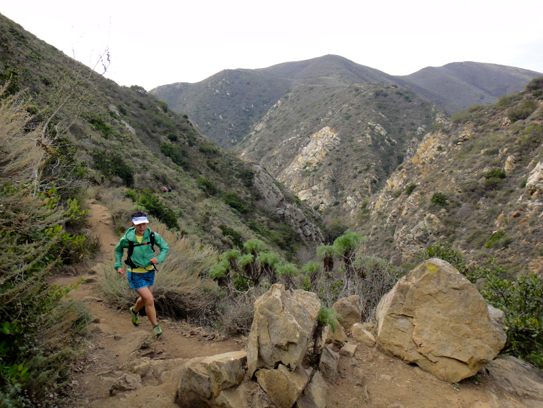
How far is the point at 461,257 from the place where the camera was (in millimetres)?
4848

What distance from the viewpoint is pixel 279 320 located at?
2.28 meters

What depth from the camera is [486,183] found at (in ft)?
51.9

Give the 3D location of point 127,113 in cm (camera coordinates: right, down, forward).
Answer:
(-1309, -822, 2416)

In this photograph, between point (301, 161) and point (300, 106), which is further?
point (300, 106)

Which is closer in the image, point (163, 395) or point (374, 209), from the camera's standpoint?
point (163, 395)

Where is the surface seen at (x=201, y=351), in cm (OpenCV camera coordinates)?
(-84, 179, 322)

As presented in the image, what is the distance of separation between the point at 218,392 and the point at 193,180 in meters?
20.3

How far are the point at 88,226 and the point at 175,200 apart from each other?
8.01 metres

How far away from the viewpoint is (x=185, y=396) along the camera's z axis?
7.02 ft

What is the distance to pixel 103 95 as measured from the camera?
22.3 metres

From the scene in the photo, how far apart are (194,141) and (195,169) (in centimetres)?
508

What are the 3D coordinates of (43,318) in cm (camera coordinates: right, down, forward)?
(-173, 87, 202)

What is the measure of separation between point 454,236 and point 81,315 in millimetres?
17526

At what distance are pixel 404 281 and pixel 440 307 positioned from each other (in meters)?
0.43

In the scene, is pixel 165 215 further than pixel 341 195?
No

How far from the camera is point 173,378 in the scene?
252cm

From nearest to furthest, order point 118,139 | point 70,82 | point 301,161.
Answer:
point 70,82 < point 118,139 < point 301,161

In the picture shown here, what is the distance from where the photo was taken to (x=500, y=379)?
96.3 inches

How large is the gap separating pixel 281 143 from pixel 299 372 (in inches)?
2062

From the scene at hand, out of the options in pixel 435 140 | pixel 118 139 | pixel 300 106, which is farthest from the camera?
pixel 300 106

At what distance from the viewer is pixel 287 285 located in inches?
193

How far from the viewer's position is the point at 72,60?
25484 millimetres
